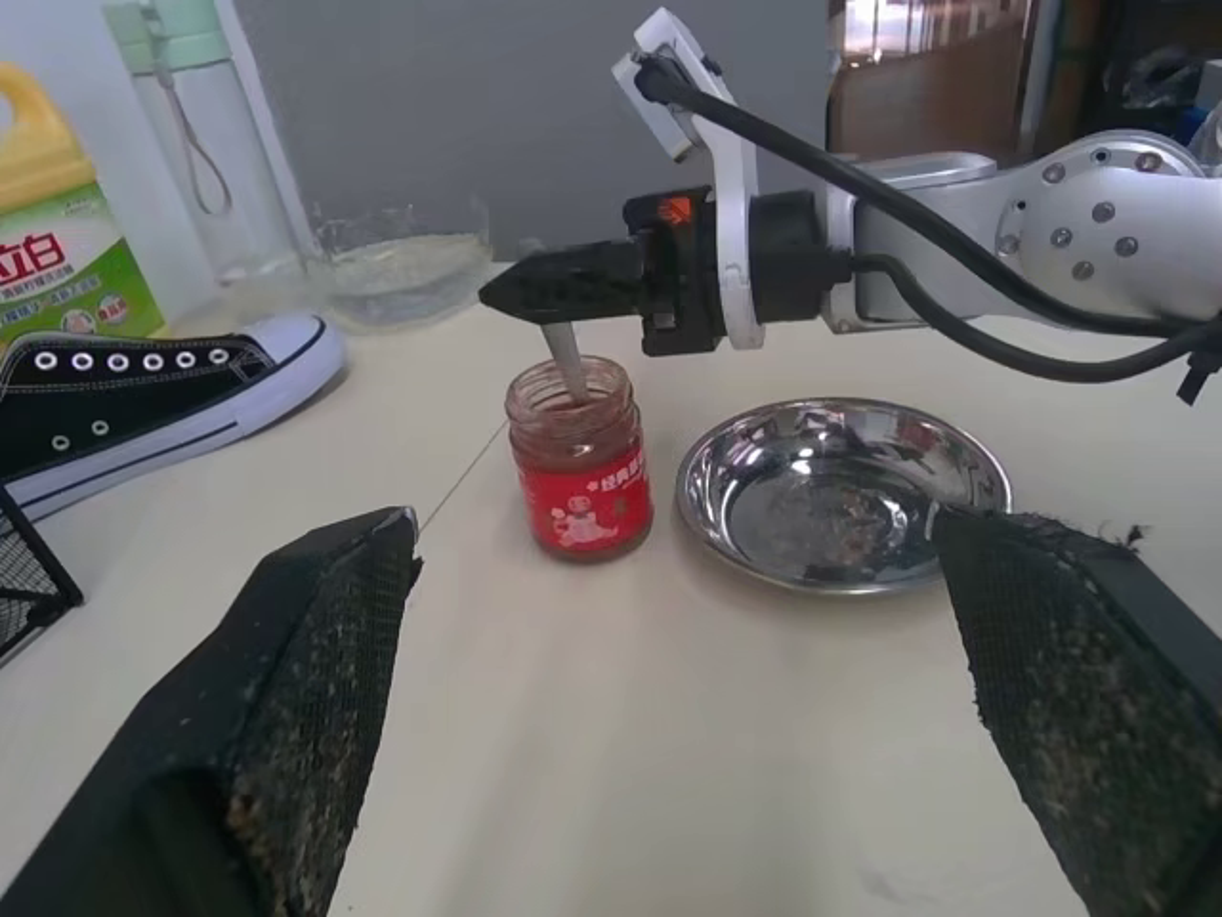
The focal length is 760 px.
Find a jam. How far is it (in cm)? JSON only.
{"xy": [579, 467], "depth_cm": 29.9}
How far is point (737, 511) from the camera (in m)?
0.341
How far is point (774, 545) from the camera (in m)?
0.323
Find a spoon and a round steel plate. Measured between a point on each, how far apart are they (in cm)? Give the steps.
Spoon: pixel (562, 354), depth: about 30.3 cm
Round steel plate: pixel (846, 490), depth: about 34.4 cm
Offset in the image plane: about 13.8 cm
Depth offset = 34.4 - 30.3 = 4.1 cm
Distance = sqrt(offset in the image plane^2 + depth offset^2) = sqrt(13.8^2 + 4.1^2) = 14.4 cm
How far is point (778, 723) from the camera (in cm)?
26.1
